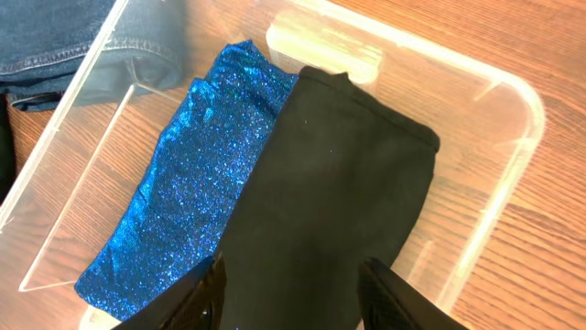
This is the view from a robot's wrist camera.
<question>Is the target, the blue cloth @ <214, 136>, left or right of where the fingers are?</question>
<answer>left</answer>
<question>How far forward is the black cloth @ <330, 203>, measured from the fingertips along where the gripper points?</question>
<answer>11.2 cm</answer>
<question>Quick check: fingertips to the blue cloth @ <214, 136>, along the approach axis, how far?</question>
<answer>17.2 cm</answer>
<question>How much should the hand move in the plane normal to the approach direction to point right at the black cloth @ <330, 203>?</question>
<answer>right by 2.9 cm and down by 4.4 cm</answer>
